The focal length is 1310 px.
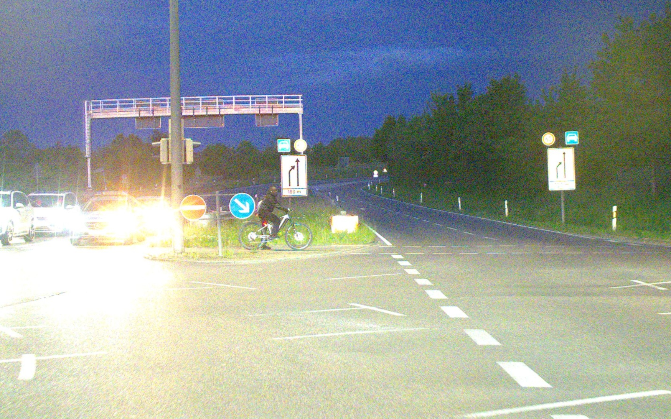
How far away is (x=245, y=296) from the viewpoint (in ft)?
65.5

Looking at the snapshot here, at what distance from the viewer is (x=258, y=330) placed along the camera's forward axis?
588 inches

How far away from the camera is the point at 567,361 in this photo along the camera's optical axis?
12297 mm

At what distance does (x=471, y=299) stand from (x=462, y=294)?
2.82 ft

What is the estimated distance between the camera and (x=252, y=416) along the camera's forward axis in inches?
357

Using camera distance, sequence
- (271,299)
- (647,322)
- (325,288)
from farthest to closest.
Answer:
(325,288) > (271,299) > (647,322)

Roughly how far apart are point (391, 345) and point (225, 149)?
17577 mm

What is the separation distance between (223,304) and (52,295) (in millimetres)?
3047

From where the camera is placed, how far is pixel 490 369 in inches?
464

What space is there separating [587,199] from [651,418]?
63.7 metres

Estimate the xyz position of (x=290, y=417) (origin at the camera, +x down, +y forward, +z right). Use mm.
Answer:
(1435, 9135, -314)

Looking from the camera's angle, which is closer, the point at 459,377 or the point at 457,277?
the point at 459,377

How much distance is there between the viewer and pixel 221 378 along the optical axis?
1098 cm

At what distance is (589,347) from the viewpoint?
13416 millimetres

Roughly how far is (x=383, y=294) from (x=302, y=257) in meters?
10.4

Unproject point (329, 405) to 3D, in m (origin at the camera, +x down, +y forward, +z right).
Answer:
(1.42, 9.60, -0.04)

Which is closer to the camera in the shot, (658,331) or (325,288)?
(658,331)

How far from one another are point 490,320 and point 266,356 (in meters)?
4.31

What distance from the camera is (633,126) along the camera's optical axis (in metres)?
59.1

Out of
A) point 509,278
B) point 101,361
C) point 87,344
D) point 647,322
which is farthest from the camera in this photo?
point 509,278

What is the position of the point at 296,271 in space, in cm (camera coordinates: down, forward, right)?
(121, 2577, -76)

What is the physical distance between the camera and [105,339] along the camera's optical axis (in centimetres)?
1387

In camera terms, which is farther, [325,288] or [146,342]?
[325,288]
